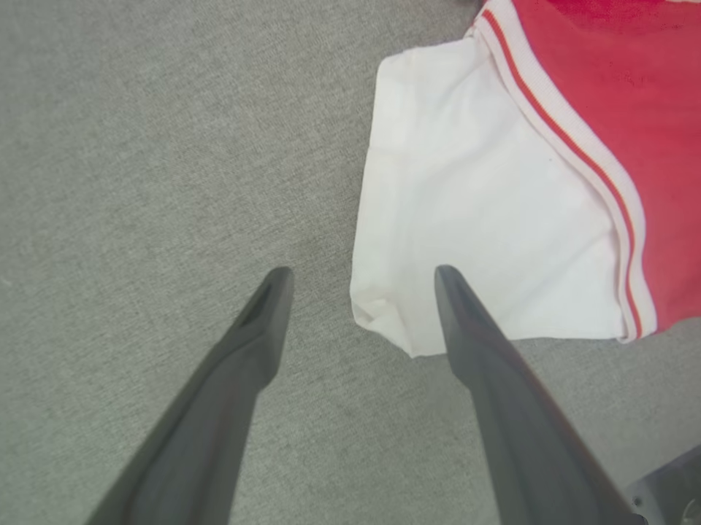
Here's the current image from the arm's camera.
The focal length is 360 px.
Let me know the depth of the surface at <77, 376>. 17.9 centimetres from the camera.
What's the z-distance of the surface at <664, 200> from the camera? Its depth is about 14.8 centimetres.
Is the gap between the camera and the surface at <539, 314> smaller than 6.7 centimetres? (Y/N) N
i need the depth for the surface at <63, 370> I'd say 18.0 centimetres.
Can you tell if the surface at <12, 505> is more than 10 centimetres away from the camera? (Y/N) Y
